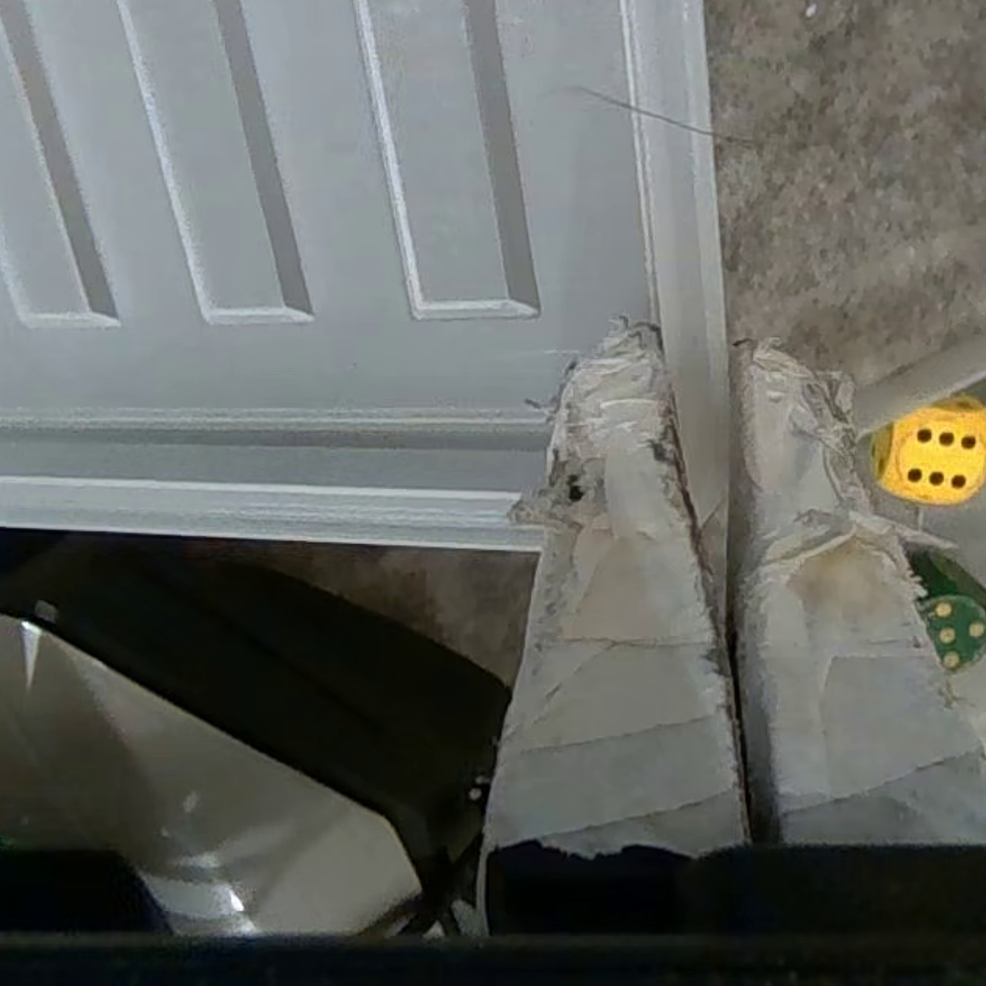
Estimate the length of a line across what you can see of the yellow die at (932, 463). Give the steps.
Physical span ≈ 5.2 cm
Opposite edges: (932, 405), (932, 503)
Span in the image = 503 − 405 = 98 px
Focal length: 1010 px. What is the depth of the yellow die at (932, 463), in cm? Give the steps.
Depth = focal length × physical span ÷ span in the image = 1010 × 5.2 ÷ 98 = 53.6 cm
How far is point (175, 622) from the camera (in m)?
0.377
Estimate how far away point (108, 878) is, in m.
0.362
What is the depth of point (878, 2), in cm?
50.2
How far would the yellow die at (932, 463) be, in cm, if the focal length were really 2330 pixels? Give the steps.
Depth = focal length × physical span ÷ span in the image = 2330 × 5.2 ÷ 98 = 123.6 cm
